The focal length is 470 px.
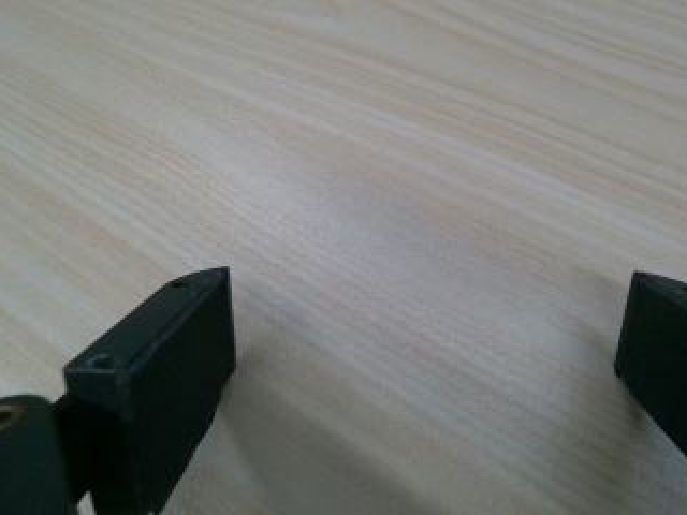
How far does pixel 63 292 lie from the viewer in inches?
4.60

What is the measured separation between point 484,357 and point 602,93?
93 mm

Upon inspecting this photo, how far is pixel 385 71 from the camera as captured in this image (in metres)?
0.146

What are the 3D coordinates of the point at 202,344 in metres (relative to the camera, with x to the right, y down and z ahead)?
(-0.022, 0.014, 0.074)

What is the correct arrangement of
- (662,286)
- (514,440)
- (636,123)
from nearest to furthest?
1. (662,286)
2. (514,440)
3. (636,123)

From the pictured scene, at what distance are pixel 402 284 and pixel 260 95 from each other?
7.5 cm

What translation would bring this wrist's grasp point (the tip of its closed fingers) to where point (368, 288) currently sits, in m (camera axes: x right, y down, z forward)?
(-0.011, 0.001, 0.000)

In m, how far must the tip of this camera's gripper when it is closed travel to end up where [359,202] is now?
0.027

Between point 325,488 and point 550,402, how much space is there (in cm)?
5.0

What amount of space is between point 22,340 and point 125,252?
0.095 ft

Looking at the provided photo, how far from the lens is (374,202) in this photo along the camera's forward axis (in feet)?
0.404

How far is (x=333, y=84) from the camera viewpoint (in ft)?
0.473

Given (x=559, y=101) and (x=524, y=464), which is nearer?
(x=524, y=464)

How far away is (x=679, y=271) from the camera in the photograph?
108 millimetres

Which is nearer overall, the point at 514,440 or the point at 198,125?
the point at 514,440

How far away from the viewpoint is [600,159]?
0.124m

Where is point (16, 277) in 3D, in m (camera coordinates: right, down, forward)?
(-0.080, 0.005, 0.120)

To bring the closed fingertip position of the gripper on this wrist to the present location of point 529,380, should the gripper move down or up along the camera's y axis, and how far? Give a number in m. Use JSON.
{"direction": "down", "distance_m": 0.021}

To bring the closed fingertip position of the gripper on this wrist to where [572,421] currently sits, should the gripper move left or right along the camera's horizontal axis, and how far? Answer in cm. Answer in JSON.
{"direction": "right", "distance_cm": 3.1}

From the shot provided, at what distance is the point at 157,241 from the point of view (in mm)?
122

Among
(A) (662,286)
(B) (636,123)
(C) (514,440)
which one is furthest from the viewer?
(B) (636,123)

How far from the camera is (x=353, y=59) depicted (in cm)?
14.9

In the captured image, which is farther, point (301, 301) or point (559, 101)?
point (559, 101)

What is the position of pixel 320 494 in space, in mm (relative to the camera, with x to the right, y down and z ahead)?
(-4, 47, 92)

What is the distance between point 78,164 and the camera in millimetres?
135

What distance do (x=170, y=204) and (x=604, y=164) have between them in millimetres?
118
